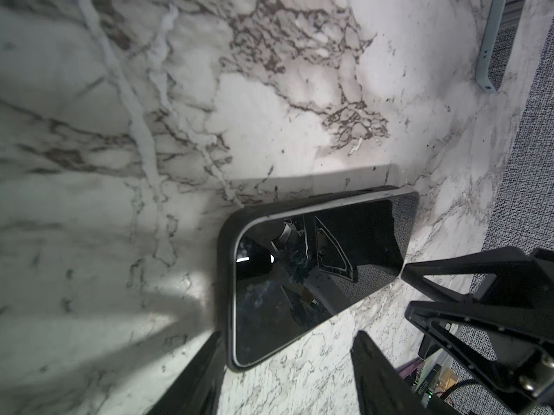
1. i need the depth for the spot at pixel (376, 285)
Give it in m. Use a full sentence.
Judging by eye, the spot at pixel (376, 285) is 0.168m from the camera.
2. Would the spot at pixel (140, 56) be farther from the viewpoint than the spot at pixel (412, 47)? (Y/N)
N
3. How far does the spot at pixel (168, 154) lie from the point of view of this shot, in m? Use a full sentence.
In camera coordinates, the spot at pixel (168, 154) has a depth of 0.079m.
